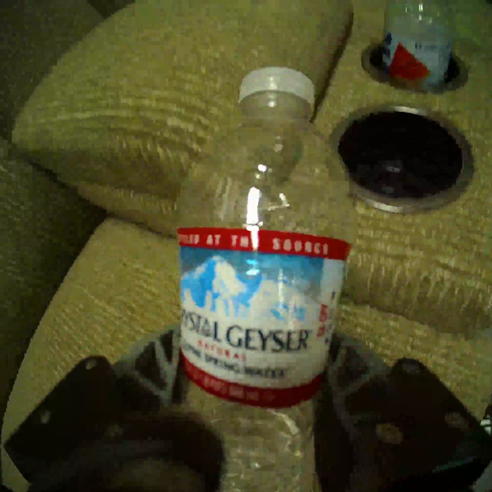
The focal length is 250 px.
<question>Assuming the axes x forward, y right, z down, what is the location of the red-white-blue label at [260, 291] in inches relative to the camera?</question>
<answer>(2.7, 0.1, 0.4)</answer>
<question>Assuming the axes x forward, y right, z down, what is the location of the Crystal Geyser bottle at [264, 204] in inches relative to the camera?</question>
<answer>(3.0, 0.2, -0.6)</answer>
